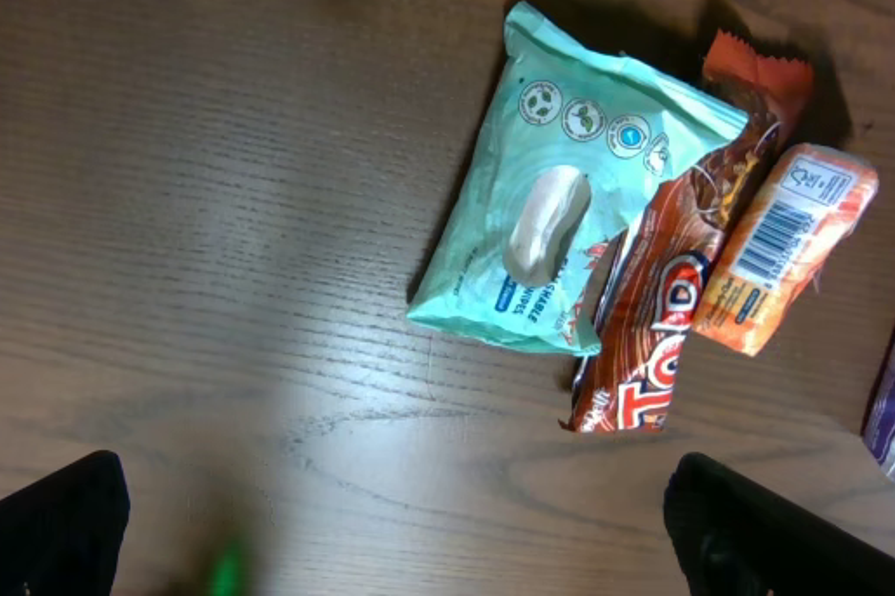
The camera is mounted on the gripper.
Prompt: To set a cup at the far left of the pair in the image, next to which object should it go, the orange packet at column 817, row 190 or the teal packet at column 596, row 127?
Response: the teal packet

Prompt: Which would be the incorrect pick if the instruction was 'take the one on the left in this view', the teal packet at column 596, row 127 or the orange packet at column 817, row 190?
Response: the orange packet

